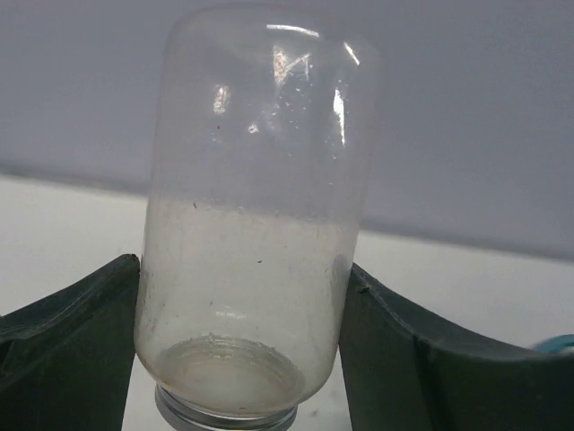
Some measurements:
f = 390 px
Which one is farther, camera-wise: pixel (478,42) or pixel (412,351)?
pixel (478,42)
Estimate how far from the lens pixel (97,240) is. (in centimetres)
48.5
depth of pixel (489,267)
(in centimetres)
73.6
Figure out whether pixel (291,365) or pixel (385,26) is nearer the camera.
pixel (291,365)
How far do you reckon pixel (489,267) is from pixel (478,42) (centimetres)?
46.0
